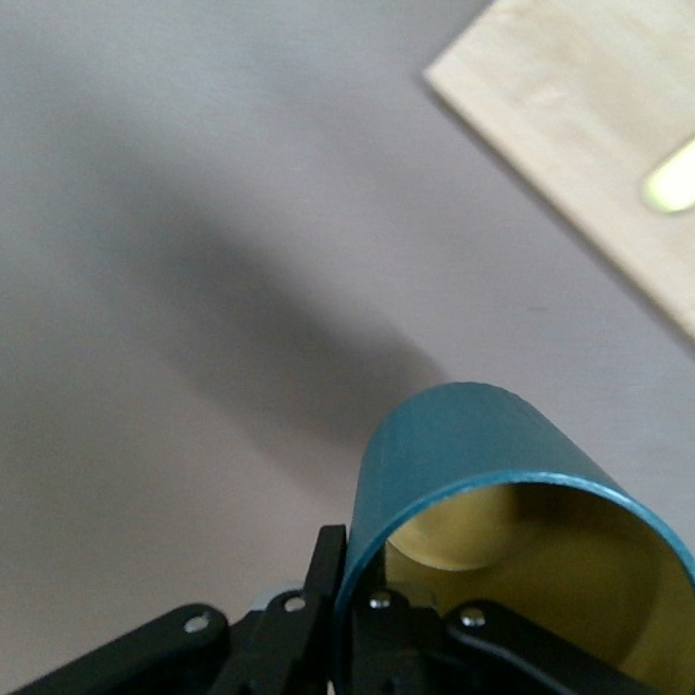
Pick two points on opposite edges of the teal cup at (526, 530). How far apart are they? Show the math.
True size ≈ 7.4 cm
Edge pixels: (356, 502), (694, 559)
Size in the image = √((694 − 356)² + (559 − 502)²) = 343 px
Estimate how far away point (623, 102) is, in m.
0.268
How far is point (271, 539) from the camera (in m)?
0.302
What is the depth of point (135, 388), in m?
0.313
